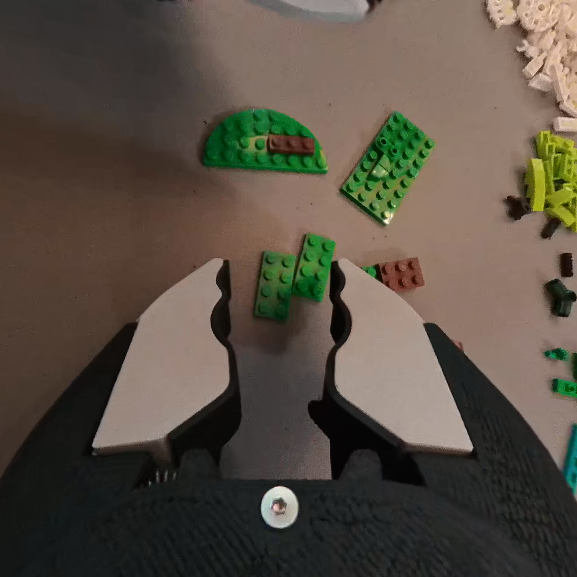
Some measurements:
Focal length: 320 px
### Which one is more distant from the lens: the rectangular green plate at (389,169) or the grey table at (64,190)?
the rectangular green plate

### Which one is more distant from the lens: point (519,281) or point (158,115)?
point (519,281)

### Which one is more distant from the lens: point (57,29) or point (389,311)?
point (57,29)

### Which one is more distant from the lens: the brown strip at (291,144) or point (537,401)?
point (537,401)

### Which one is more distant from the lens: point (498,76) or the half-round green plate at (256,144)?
point (498,76)

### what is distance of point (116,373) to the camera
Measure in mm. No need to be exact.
77mm

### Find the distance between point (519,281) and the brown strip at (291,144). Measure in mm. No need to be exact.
158mm

